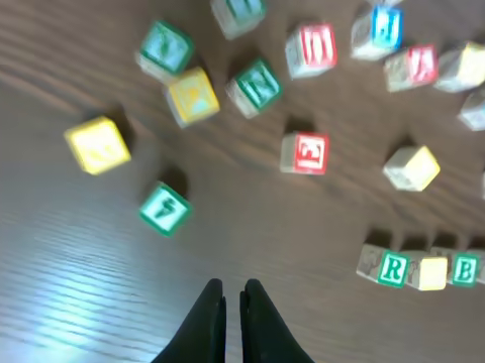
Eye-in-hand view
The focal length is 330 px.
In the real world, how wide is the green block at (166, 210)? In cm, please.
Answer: Around 3.1 centimeters
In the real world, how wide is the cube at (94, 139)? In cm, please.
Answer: Around 3.2 centimeters
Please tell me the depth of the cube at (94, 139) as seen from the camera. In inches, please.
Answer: Around 8.9 inches
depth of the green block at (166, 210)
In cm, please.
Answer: Around 24.0 centimeters
